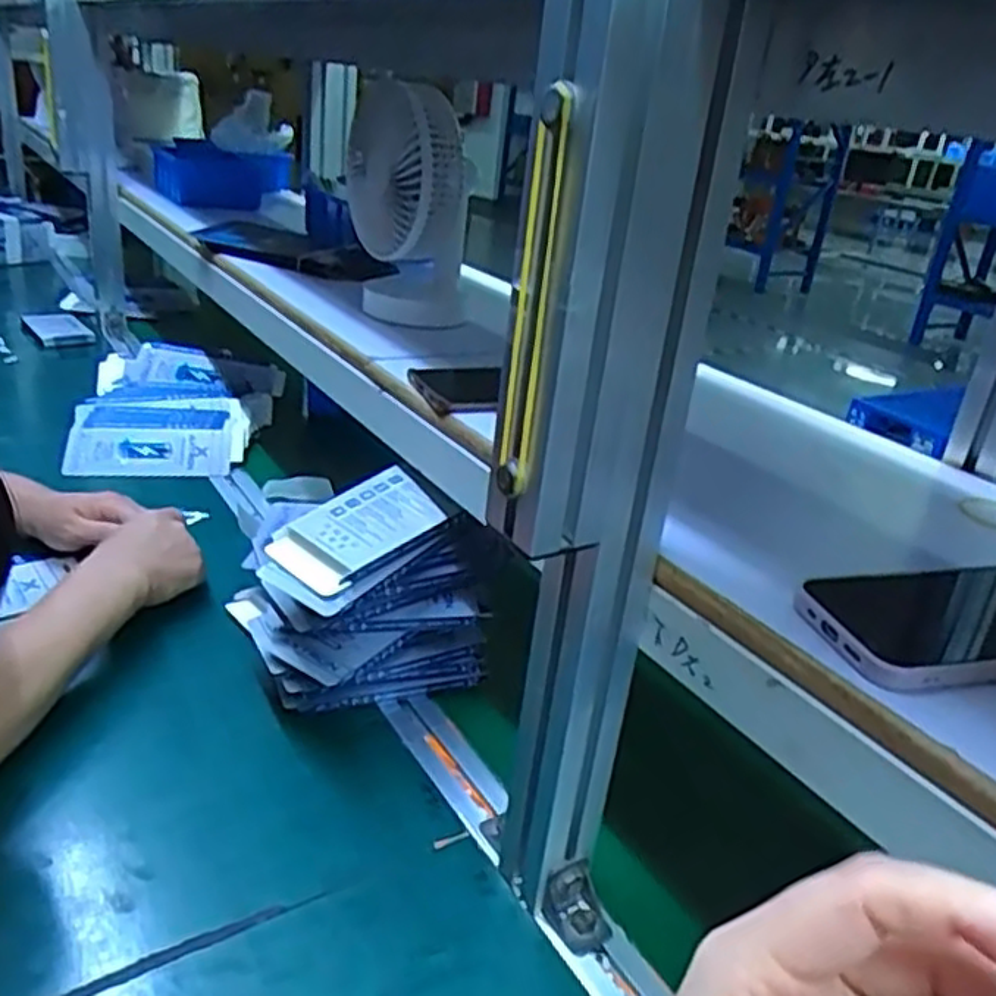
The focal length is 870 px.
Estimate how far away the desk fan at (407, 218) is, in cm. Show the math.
Edge pixels: (407, 81), (407, 327)
True size ≈ 22.2 cm
Size in the image = 327 − 81 = 246 px
Depth = focal length × true size / size in the image = 870 × 22.2 / 246 = 78.5 cm
